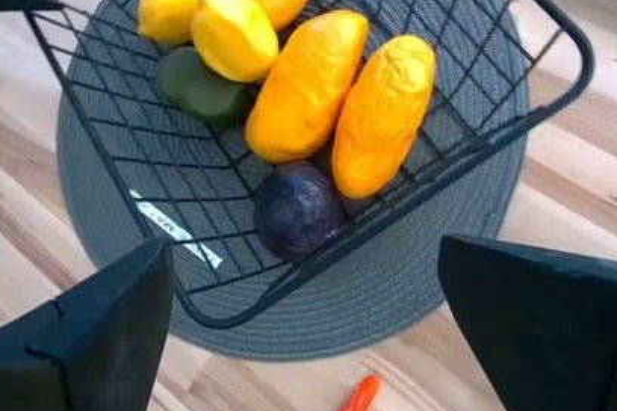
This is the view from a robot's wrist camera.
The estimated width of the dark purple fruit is six centimetres.
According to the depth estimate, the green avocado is thirty-five centimetres from the camera.
